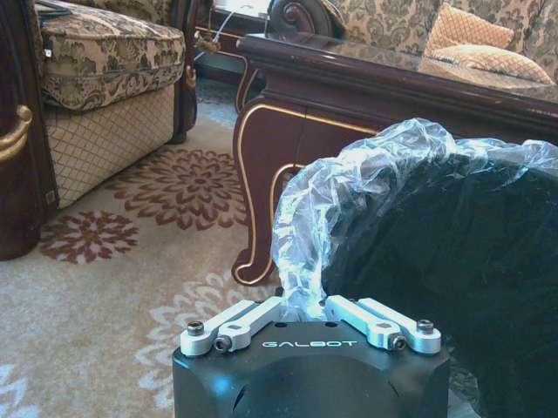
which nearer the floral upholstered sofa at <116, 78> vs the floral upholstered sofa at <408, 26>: the floral upholstered sofa at <116, 78>
